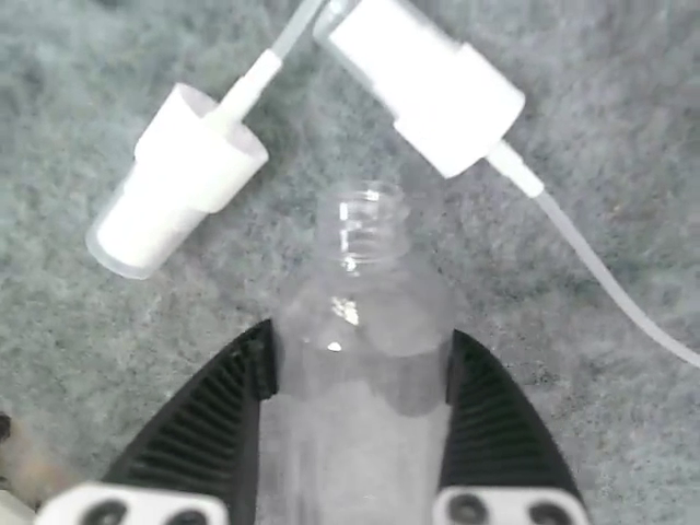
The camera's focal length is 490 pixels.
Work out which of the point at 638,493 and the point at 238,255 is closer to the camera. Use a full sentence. Of the point at 638,493 and the point at 238,255, the lower depth value goes to the point at 238,255.
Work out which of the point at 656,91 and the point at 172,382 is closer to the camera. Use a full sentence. Of the point at 656,91 and the point at 172,382, the lower depth value goes to the point at 656,91.
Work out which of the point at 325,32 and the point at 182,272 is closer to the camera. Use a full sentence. Of the point at 325,32 and the point at 182,272, the lower depth value goes to the point at 325,32.
